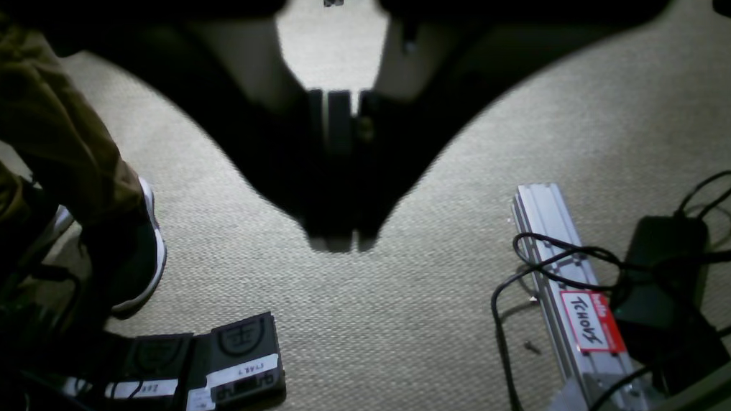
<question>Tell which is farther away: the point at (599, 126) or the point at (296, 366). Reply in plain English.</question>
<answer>Of the point at (599, 126) and the point at (296, 366), the more remote from the camera is the point at (599, 126).</answer>
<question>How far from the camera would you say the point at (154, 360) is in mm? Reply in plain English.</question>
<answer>From where the picture was taken, the point at (154, 360) is about 491 millimeters away.</answer>
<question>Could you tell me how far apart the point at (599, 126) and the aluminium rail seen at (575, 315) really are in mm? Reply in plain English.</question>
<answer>A string stretched from the point at (599, 126) to the aluminium rail seen at (575, 315) would measure 400 millimeters.</answer>
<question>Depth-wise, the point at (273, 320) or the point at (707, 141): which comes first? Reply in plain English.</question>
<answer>The point at (273, 320) and the point at (707, 141) differ in depth, and the closer of them is the point at (273, 320).</answer>
